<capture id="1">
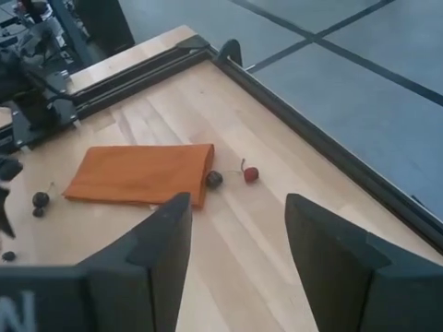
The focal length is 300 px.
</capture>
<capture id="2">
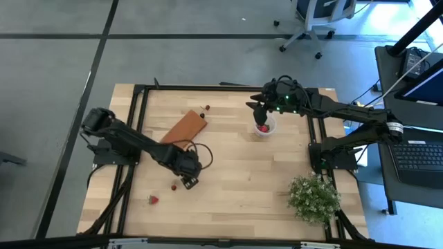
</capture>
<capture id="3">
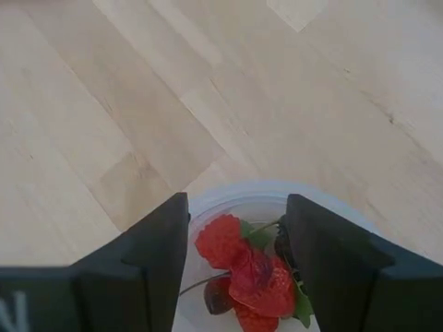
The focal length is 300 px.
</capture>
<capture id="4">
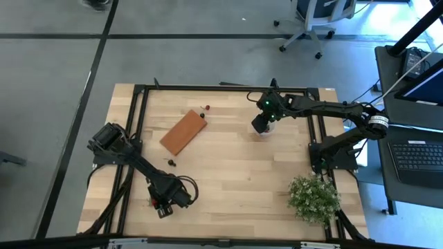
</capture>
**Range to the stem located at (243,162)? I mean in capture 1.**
46.2 cm

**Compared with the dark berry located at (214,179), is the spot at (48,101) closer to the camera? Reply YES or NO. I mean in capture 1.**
NO

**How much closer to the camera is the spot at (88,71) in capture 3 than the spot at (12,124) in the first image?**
36.5 cm

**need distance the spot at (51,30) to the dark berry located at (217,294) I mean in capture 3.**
24.0 cm

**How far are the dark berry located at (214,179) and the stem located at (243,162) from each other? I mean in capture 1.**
5.8 cm

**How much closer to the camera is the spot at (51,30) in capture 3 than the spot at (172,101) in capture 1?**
35.5 cm

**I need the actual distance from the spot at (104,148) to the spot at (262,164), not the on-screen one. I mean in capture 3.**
11.5 cm

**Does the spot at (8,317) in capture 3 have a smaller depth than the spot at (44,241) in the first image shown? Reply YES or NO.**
YES

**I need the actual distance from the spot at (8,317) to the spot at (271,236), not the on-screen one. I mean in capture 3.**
15.6 cm

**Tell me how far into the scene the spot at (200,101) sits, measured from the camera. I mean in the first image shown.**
57.6 cm

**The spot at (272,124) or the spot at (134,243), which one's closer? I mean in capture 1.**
the spot at (134,243)

